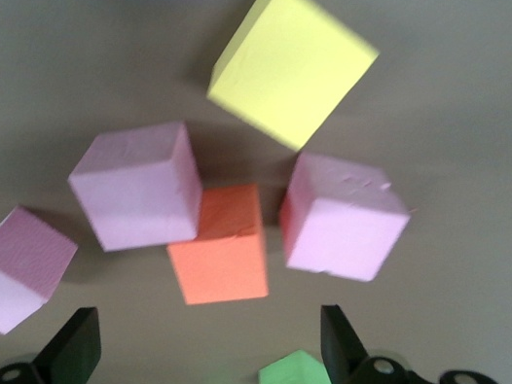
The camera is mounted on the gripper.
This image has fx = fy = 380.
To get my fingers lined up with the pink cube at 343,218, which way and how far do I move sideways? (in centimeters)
Right by 7.7 centimeters

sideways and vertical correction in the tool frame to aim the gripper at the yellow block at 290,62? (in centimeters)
Right by 3.8 centimeters / up by 11.1 centimeters

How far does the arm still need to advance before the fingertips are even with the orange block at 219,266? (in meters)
Approx. 0.089 meters

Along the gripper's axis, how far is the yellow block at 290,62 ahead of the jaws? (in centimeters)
Approx. 3.2 centimeters

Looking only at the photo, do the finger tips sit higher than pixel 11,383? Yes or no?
Yes

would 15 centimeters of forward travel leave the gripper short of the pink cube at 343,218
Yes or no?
No

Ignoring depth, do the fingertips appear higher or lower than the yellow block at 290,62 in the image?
Lower

